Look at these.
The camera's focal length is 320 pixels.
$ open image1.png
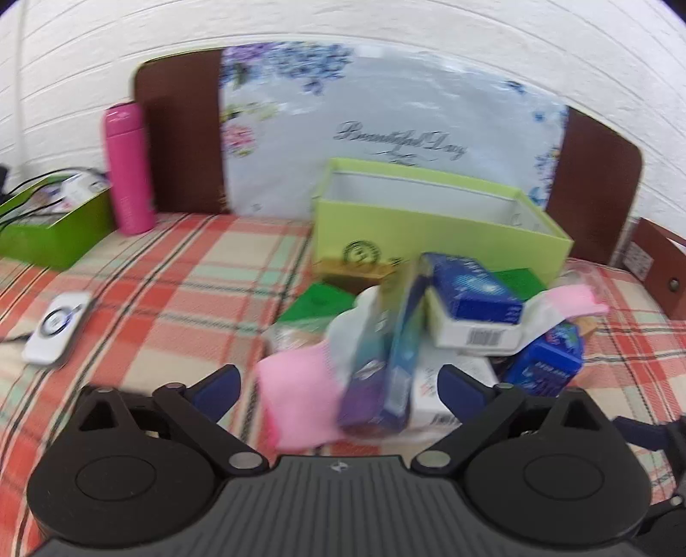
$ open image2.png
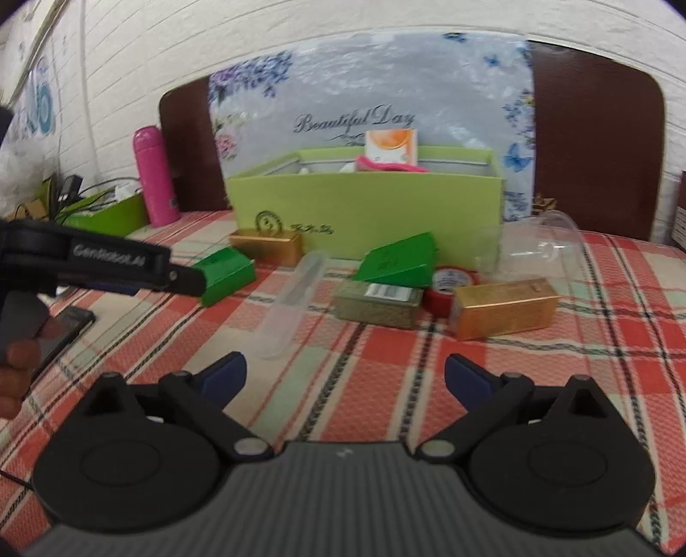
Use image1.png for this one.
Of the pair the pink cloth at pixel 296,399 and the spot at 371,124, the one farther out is the spot at 371,124.
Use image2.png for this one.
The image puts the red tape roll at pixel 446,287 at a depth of 232 mm.
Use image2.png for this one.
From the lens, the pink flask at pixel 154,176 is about 494 mm away.
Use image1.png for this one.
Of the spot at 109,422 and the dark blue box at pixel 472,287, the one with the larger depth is the dark blue box at pixel 472,287.
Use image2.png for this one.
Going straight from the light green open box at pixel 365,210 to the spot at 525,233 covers 141 mm.
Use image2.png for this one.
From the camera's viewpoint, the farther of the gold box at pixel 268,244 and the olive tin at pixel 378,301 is the gold box.
